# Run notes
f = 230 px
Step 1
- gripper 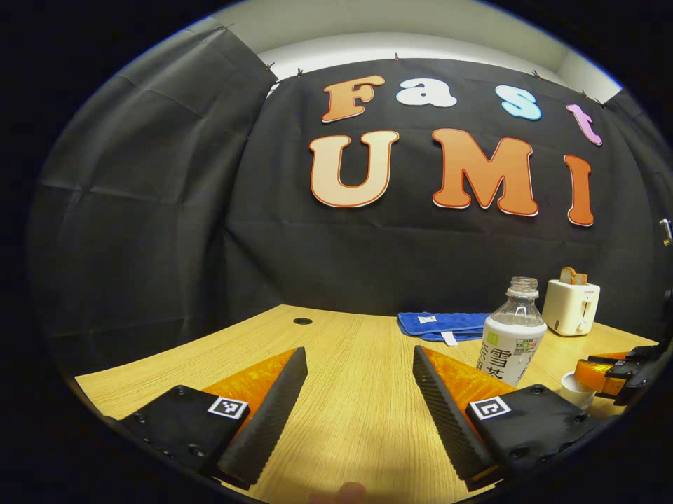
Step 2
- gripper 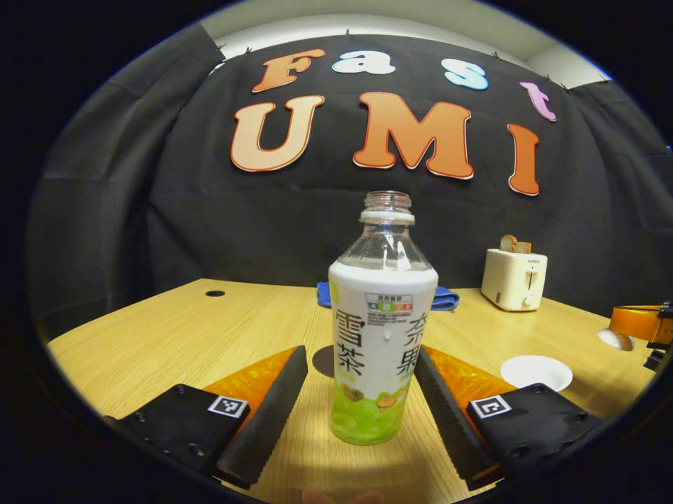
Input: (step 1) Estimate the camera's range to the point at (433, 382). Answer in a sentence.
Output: The point at (433, 382) sits about 9.4 centimetres away.
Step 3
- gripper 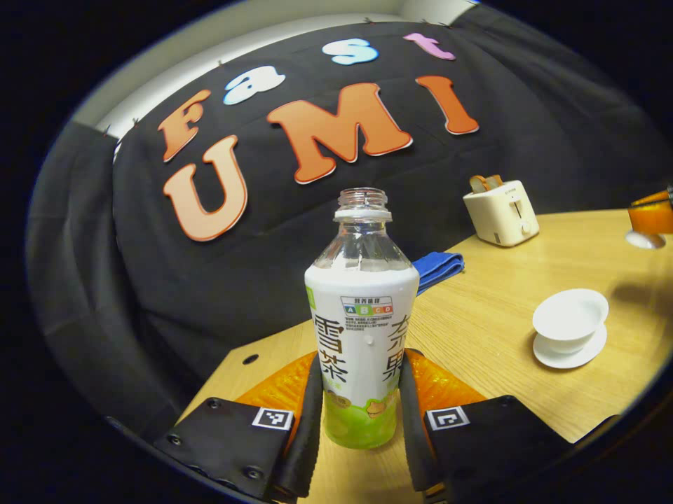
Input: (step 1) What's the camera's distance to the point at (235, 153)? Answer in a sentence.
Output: The point at (235, 153) sits about 75.2 centimetres away.
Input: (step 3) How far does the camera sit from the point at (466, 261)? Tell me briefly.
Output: Looks like 50.6 centimetres.
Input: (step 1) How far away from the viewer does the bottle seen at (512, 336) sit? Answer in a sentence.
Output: It's 12.8 centimetres away.
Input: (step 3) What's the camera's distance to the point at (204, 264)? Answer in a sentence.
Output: The depth is 60.1 centimetres.
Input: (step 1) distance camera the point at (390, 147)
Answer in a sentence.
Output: The camera is 66.6 centimetres from the point at (390, 147).
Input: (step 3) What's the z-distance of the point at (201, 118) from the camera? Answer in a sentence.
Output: Its depth is about 57.8 centimetres.
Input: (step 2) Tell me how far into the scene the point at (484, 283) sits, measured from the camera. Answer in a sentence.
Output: It's about 57.3 centimetres away.
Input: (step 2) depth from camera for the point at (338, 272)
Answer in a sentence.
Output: It's 11.1 centimetres away.
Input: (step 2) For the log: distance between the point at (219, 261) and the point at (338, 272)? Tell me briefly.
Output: Approximately 65.7 centimetres.
